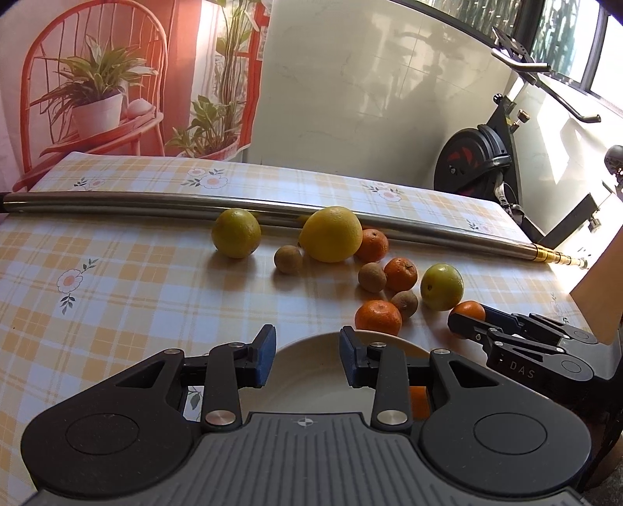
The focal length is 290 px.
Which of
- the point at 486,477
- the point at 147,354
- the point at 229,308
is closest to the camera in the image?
the point at 486,477

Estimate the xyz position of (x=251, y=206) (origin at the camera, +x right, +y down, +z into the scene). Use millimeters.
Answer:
(-59, -62, 308)

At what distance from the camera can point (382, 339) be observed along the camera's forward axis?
215mm

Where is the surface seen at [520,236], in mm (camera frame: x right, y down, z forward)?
(426, -53, 461)

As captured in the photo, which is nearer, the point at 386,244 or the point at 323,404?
the point at 323,404

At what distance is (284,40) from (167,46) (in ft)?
2.143

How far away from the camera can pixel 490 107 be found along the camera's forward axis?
1202 millimetres

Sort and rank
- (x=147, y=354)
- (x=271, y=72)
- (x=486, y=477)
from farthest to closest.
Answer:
(x=271, y=72)
(x=147, y=354)
(x=486, y=477)

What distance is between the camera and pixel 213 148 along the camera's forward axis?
956mm

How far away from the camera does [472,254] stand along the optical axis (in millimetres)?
372

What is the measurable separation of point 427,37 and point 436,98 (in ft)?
1.093

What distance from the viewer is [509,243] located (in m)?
0.373

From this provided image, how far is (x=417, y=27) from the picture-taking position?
94.9cm

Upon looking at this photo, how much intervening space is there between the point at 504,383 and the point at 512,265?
0.414 meters

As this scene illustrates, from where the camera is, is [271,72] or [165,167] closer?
[165,167]

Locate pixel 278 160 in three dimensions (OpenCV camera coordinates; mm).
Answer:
(-136, -513, 1384)

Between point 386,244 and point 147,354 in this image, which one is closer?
point 147,354

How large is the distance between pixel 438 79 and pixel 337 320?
146.0cm

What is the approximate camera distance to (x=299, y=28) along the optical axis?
3.111 ft

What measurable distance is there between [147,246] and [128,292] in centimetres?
6.1

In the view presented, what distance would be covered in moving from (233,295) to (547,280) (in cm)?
49.5

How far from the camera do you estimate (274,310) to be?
250mm

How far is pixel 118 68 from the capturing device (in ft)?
1.475
